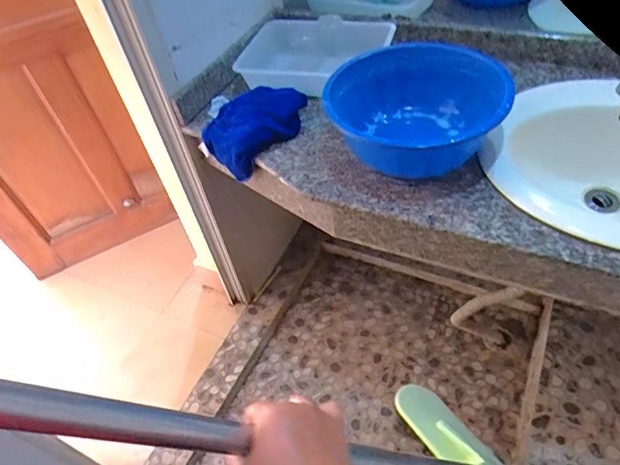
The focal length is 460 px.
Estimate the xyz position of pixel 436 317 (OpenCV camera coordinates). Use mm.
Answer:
(382, 256, 1376)

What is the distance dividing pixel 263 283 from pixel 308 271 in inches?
6.30

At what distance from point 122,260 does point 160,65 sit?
835mm

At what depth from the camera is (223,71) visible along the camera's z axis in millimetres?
1028

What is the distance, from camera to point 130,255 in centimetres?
155.3

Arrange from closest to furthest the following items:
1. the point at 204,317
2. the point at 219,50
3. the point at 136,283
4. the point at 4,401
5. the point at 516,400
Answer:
the point at 4,401 < the point at 219,50 < the point at 516,400 < the point at 204,317 < the point at 136,283

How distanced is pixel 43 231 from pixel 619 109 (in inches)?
58.96

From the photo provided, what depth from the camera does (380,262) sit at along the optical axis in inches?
59.96

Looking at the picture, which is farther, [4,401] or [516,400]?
[516,400]

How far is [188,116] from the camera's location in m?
0.964

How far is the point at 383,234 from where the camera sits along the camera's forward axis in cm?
80.3

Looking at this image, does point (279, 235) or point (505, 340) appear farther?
point (279, 235)

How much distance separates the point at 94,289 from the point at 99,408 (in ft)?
4.395

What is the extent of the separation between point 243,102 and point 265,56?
19.2 centimetres

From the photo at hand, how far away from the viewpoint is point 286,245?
1506 millimetres

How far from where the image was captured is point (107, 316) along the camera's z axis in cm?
143.4

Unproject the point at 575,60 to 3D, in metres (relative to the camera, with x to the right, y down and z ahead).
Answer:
(0.543, -0.351, 0.931)

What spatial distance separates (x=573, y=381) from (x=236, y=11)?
118.3cm

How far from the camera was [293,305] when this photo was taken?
1455mm

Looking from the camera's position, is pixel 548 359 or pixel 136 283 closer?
pixel 548 359

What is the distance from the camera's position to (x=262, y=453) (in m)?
0.352

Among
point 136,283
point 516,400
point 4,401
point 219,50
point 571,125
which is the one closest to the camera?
point 4,401

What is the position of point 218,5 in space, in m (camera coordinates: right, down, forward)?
(-0.209, -0.518, 1.039)
